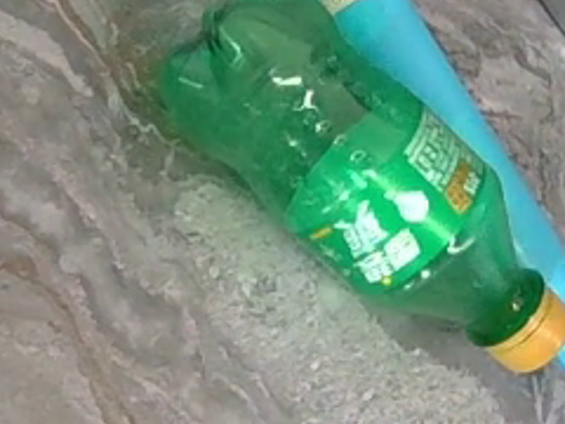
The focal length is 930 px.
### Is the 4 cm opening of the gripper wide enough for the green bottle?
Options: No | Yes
No

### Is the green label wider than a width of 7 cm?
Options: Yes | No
No

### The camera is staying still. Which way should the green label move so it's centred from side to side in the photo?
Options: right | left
left

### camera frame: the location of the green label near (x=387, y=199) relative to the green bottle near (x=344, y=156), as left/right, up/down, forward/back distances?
right 1.2 cm, down 1.3 cm, back 0.2 cm

